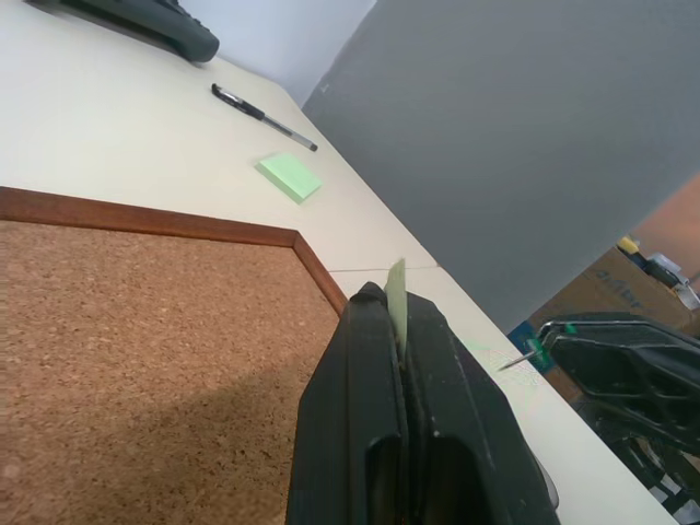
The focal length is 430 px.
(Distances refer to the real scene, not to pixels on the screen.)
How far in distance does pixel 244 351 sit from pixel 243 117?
35.9 cm

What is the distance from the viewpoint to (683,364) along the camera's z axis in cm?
11.2

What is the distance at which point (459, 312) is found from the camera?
490 mm

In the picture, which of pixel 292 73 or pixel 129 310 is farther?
pixel 292 73

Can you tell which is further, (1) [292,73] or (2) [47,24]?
(1) [292,73]

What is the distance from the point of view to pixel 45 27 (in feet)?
1.062

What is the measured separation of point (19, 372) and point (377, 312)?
0.118 metres

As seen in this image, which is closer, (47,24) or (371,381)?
(371,381)

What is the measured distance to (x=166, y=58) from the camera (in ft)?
1.497

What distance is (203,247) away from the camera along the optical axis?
236 mm

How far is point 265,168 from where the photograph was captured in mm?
401

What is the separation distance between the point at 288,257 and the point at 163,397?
0.492 feet

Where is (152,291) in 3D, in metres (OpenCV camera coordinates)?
(-0.087, 0.012, 0.187)

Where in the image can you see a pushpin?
[523,357]

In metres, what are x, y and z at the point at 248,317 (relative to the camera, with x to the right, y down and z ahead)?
(-0.052, 0.027, 0.217)

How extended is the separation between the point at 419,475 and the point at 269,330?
0.551 ft

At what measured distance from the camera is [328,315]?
271mm

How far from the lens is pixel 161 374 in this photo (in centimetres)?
16.0
